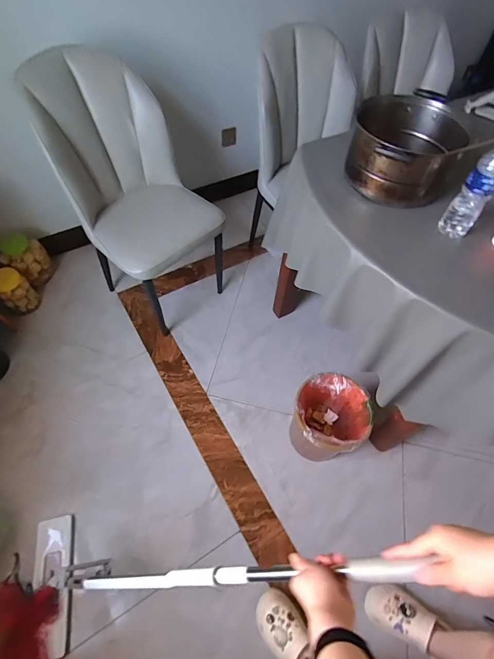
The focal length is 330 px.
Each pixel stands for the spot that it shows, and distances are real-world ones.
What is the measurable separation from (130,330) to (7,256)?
1.971 ft

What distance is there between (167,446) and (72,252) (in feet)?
3.635

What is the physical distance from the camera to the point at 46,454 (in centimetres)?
121.4

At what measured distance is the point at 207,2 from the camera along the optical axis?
3.827 ft

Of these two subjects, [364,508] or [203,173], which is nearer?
[364,508]

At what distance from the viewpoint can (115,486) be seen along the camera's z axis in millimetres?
1182

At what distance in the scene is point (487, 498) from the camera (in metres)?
1.137

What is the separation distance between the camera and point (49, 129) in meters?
1.040

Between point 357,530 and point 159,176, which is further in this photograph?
point 159,176

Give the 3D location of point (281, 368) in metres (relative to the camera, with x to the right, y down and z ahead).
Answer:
(0.151, 0.171, 1.451)

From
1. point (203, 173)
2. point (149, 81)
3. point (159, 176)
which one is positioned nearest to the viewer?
point (159, 176)

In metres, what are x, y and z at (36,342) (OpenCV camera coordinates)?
(-0.908, 0.057, 1.442)

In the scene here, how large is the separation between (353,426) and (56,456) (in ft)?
3.490

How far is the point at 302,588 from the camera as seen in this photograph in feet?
1.517

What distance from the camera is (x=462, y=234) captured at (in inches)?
31.30

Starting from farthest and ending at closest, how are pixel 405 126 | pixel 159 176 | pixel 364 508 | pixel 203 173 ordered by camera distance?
pixel 203 173 > pixel 159 176 > pixel 364 508 > pixel 405 126

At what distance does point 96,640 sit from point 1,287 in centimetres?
132.8

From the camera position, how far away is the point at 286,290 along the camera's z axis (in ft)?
4.984

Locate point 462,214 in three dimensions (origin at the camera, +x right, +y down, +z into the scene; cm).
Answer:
(49.2, -26.2, 76.0)

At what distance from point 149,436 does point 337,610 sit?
976 millimetres

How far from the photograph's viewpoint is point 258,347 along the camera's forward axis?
1.507 m

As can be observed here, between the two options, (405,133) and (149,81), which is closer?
(405,133)

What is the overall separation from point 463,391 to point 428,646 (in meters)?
0.703
